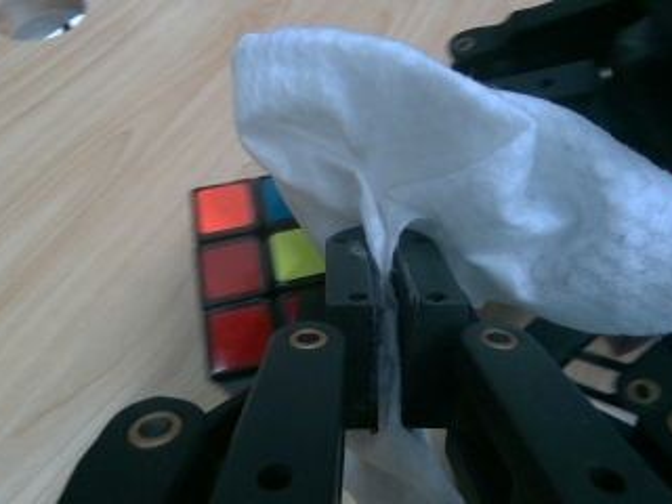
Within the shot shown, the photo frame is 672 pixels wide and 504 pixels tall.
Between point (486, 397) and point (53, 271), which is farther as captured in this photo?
point (53, 271)

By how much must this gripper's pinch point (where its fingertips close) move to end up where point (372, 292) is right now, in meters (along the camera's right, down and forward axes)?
(-0.002, 0.000, -0.032)

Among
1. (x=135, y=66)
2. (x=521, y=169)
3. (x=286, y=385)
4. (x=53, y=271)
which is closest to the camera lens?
(x=286, y=385)

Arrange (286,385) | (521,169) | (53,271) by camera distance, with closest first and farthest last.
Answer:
(286,385) → (521,169) → (53,271)

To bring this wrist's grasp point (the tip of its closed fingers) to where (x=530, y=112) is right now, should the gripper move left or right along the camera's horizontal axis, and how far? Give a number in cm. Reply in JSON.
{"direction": "right", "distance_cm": 2.6}

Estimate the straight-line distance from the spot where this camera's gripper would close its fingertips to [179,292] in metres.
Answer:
0.098

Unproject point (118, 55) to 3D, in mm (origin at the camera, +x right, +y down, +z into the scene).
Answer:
(-116, -105, 242)

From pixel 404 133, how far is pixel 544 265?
0.122 feet

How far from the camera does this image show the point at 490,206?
86mm

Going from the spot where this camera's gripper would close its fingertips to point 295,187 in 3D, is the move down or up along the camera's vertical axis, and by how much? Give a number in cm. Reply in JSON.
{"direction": "up", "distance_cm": 2.2}

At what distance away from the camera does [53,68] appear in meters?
0.235

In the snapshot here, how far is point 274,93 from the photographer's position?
0.094 m

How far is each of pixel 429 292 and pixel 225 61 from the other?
0.211 metres

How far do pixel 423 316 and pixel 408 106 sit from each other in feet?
0.131

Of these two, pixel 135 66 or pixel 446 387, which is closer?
pixel 446 387

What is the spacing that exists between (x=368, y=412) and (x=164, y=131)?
185 mm

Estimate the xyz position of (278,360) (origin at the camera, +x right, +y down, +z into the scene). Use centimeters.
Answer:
(-0.8, 1.6, 6.6)

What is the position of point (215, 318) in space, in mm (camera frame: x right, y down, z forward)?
(-28, 15, 105)

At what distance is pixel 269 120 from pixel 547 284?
2.56 inches

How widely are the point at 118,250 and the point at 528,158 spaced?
0.164m

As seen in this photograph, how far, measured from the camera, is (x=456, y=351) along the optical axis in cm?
7.3

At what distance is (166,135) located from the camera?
8.56 inches

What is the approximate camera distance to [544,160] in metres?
0.082

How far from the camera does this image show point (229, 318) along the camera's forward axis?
10.2cm

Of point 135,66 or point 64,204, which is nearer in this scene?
point 64,204

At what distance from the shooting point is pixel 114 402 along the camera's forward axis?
0.523 ft

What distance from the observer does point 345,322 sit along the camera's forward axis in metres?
0.079
